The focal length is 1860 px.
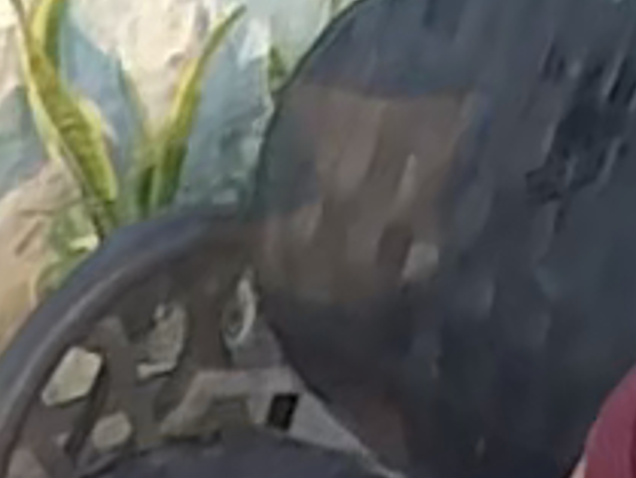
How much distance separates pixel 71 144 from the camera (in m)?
1.789

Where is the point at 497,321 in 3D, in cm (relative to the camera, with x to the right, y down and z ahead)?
(14.1, 6.5, 150.2)

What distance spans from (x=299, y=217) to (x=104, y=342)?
0.190 metres

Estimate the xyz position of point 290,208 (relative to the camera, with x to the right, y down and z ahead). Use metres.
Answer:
(-0.023, -0.025, 1.527)

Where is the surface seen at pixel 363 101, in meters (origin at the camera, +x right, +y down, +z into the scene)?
(0.036, -0.109, 1.489)

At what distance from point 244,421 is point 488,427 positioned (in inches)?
9.31

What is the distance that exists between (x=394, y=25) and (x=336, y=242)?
18.3 centimetres

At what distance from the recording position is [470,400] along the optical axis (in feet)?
4.949

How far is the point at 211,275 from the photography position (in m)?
1.534

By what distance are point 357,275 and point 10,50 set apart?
1.563ft

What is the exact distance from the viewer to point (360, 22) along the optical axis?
1497mm

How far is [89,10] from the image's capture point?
185.7cm

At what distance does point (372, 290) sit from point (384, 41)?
0.206 metres

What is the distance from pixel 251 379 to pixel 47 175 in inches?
16.94

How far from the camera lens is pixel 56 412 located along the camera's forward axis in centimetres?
147.7

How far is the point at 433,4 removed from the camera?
1491mm

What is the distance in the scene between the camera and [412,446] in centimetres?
153.2

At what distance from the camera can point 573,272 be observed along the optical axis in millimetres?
1469
